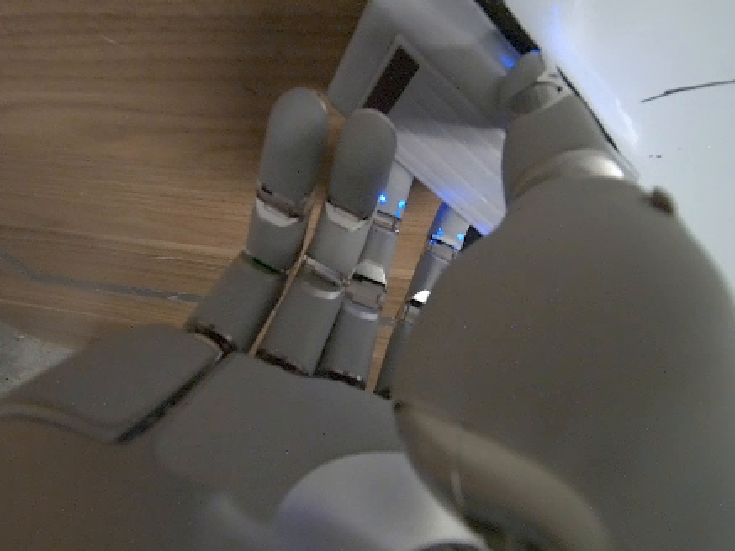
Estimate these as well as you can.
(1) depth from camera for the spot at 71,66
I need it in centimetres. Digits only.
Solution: 18.1
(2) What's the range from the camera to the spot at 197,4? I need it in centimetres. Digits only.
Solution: 14.4
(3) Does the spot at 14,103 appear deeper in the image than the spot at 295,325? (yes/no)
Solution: yes
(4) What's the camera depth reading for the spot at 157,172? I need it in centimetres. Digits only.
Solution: 22.3
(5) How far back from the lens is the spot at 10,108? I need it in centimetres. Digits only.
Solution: 21.4
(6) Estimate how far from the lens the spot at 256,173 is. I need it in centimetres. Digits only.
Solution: 20.3
